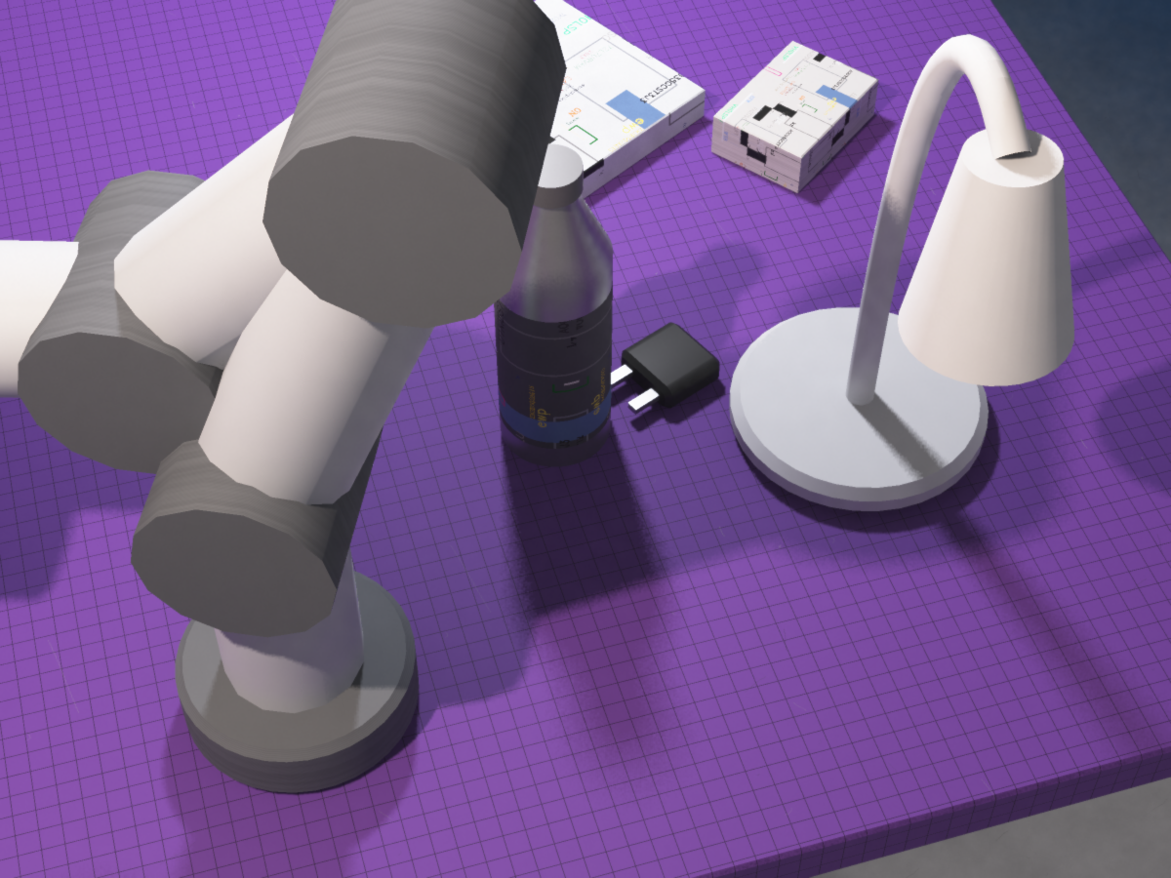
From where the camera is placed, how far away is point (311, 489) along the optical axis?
78.8 centimetres

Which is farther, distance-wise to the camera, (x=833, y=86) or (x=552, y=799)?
(x=833, y=86)

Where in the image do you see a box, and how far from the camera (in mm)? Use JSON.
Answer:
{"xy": [794, 116], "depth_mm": 1186}

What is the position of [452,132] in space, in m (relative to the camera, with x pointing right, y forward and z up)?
(-0.041, 0.627, 0.096)

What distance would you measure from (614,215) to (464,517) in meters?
0.237

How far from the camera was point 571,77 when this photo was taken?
1.221 metres

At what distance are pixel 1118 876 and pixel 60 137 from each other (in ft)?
3.790

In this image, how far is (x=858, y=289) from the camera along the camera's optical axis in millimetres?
1136

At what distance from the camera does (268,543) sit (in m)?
0.791

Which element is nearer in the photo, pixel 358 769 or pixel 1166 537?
pixel 358 769

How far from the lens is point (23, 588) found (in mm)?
1003

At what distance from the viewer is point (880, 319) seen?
1005 mm

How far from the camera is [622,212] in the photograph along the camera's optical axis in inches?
46.31

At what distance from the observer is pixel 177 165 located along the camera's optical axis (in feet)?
3.944

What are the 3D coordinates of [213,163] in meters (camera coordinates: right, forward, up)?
(-0.222, 1.203, 0.165)

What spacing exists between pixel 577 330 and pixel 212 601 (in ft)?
0.793

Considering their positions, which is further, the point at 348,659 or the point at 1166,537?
the point at 1166,537

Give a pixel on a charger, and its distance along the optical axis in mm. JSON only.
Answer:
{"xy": [666, 368], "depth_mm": 1075}

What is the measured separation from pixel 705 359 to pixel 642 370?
0.034 meters
